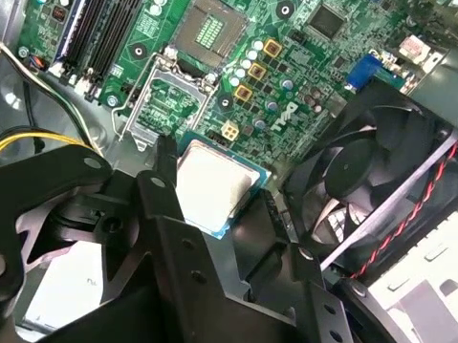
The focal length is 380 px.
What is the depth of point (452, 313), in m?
0.304
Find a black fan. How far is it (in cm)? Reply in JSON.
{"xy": [380, 139], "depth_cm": 21.1}
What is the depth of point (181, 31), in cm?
26.6
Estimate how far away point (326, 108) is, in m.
0.292
